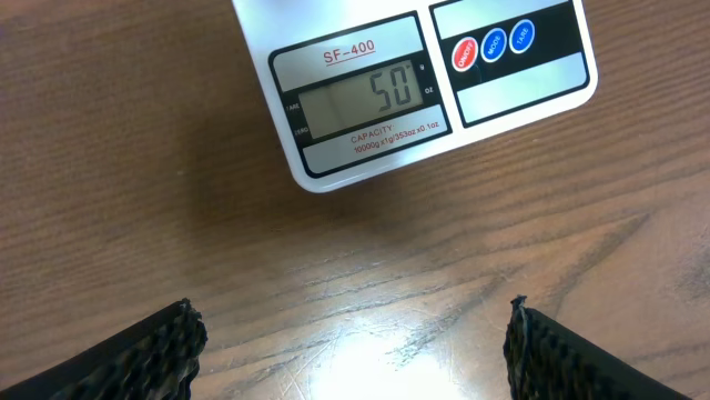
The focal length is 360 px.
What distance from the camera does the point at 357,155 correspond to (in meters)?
0.155

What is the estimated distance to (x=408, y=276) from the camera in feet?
0.560

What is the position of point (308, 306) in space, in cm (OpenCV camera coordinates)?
(-2.2, 4.8, 16.5)

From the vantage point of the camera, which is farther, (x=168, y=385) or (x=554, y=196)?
(x=554, y=196)

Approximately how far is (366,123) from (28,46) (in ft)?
0.498

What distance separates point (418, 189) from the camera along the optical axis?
17.3cm

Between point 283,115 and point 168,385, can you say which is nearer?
point 168,385

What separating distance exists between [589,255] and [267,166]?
0.165 metres

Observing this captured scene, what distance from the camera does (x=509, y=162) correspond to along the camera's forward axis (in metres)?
0.178

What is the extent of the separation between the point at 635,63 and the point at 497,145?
9.0 cm

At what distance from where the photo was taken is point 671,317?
18.5 cm

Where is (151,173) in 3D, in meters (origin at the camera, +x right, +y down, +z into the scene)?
(-0.092, -0.012, 0.159)

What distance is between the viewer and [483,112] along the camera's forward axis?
0.534 feet

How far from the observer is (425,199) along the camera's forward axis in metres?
0.173

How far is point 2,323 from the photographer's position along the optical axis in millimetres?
151

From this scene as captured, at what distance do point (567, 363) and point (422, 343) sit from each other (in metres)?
0.102

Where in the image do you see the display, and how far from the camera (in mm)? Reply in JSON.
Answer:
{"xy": [361, 101], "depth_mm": 153}

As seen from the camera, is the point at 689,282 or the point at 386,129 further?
the point at 689,282
